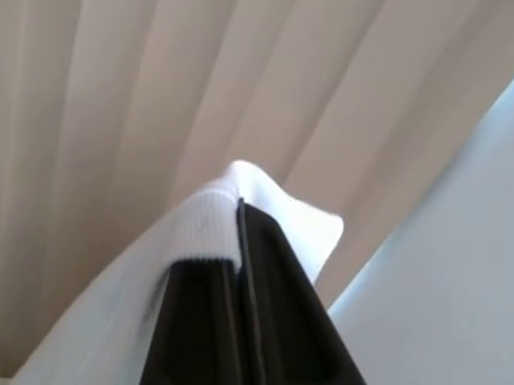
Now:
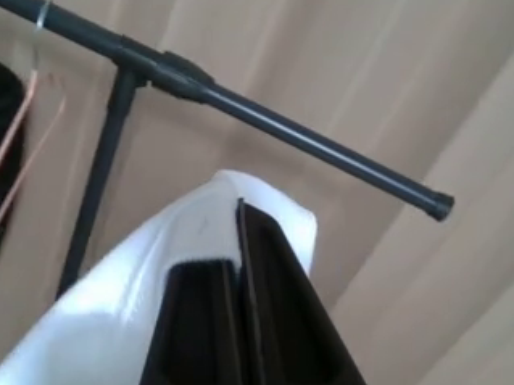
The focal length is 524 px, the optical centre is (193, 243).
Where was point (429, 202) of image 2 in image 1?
out of view
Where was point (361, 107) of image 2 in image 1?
out of view
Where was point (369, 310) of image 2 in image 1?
[107, 61]
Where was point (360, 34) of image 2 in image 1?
out of view
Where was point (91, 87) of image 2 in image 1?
out of view
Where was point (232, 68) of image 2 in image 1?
out of view
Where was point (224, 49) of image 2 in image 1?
out of view
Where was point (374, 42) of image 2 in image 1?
out of view
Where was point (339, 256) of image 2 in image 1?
out of view
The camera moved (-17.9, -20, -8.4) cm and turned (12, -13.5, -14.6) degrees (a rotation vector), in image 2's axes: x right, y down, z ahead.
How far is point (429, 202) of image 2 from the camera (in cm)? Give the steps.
Same point in image 1: out of view, so can't triangulate
Estimated depth ≈ 43.7 cm
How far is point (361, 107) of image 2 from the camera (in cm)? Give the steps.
Same point in image 1: out of view, so can't triangulate
Estimated depth ≈ 67.4 cm
